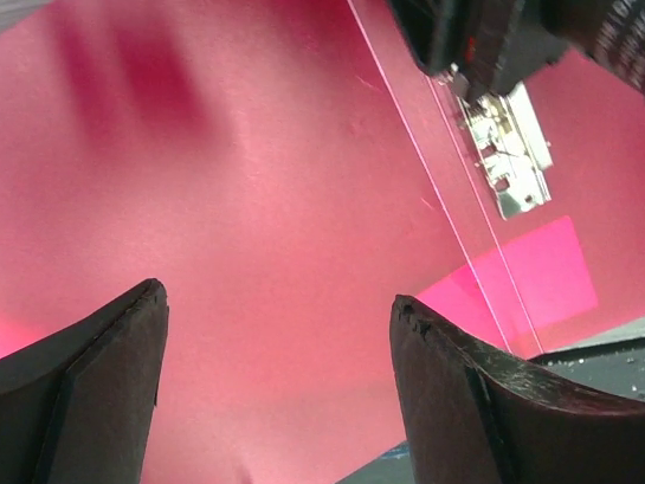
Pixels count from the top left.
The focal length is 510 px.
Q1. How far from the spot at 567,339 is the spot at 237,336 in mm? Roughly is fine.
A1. Best guess: 216 mm.

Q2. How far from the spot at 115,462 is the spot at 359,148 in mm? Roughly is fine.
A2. Best guess: 198 mm.

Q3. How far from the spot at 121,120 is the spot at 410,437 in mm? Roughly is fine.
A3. Best guess: 200 mm.

